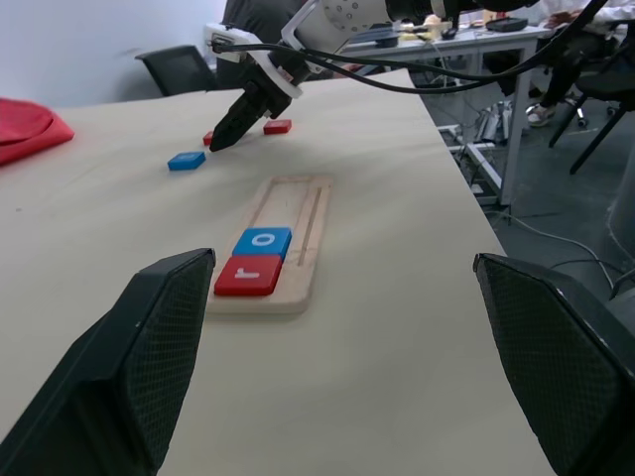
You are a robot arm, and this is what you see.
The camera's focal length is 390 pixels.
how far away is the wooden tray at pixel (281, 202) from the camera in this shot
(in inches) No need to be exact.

I'd estimate 12 in.

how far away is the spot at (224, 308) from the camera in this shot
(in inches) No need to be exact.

I'd estimate 8 in.

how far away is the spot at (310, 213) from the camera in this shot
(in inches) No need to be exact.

I'd estimate 11 in.

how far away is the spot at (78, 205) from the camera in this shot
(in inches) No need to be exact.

I'd estimate 15 in.

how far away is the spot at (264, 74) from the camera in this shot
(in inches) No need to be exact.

I'd estimate 16 in.

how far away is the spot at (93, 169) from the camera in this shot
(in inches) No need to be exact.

I'd estimate 18 in.

